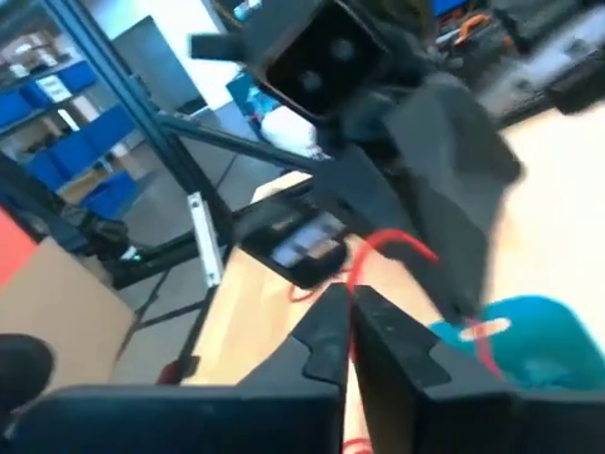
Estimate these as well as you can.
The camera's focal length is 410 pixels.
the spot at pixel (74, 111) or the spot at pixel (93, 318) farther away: the spot at pixel (74, 111)
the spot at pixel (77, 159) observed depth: 3.42 m
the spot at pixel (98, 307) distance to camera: 2.42 m
